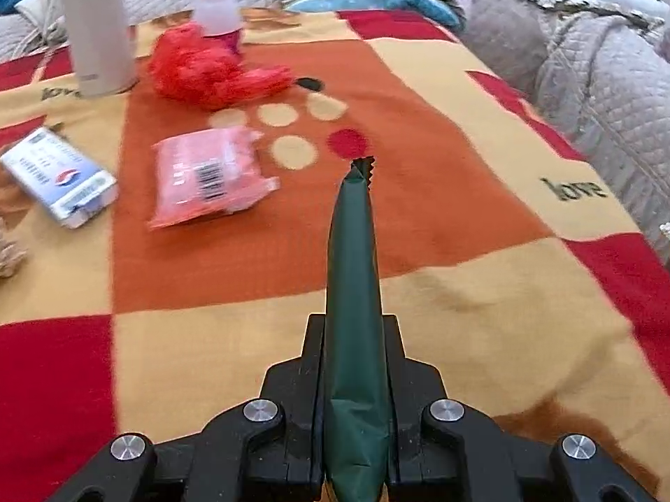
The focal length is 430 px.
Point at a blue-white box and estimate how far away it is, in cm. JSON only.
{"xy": [58, 175], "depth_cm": 24.2}
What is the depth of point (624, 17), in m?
1.14
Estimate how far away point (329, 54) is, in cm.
43.1
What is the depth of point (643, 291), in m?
0.22
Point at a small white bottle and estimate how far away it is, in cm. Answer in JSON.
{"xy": [217, 3], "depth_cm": 34.9}
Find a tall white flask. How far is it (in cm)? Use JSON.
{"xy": [94, 10], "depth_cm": 30.2}
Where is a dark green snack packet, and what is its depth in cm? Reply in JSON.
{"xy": [352, 300], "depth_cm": 9.5}
